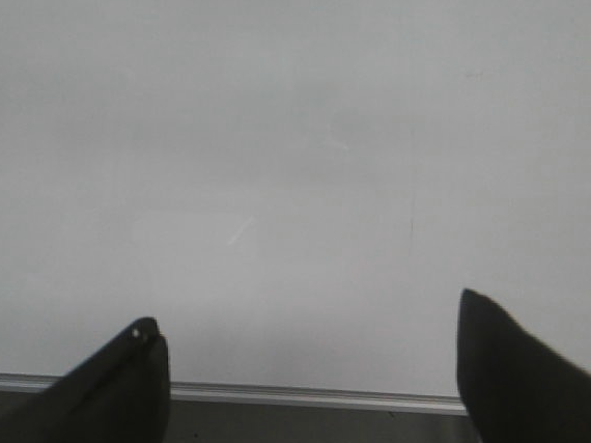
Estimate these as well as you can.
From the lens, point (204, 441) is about 1011 mm away.
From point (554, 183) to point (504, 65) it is 82 mm.
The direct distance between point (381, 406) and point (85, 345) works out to 225 mm.
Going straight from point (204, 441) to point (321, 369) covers 727 mm.
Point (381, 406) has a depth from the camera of 394 mm.
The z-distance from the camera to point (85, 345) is 382 mm.
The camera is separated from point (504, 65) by 275 mm.
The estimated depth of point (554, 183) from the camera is 308 mm.
